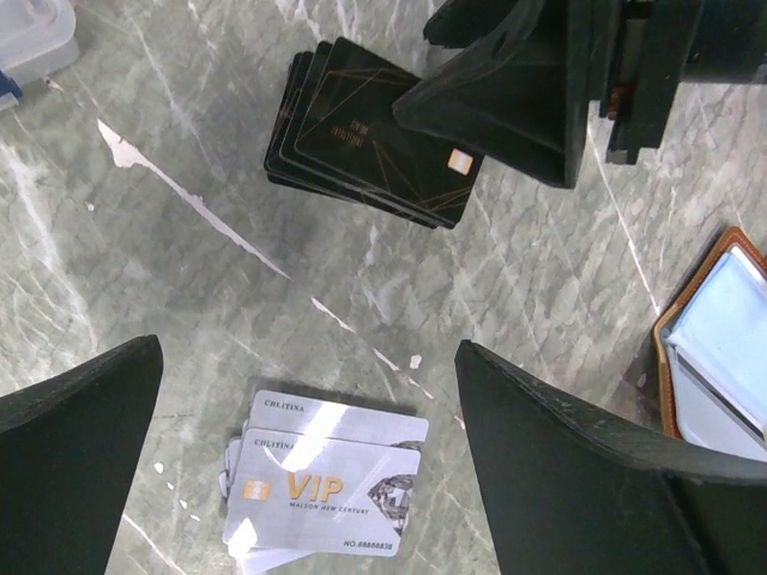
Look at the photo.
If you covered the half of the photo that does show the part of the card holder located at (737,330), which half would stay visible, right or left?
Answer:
left
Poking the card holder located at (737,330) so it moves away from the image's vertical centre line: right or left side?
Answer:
left
